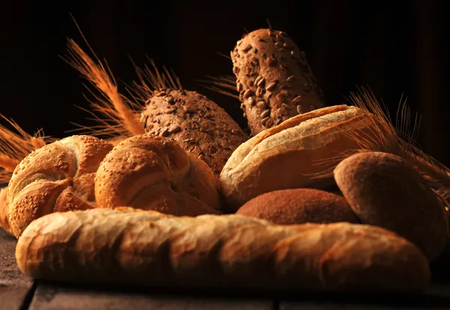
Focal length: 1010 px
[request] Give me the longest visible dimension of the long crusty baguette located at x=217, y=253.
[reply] About 35.0 cm
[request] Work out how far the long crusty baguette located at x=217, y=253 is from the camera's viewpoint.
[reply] About 86.7 cm
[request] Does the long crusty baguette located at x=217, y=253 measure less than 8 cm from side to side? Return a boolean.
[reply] True
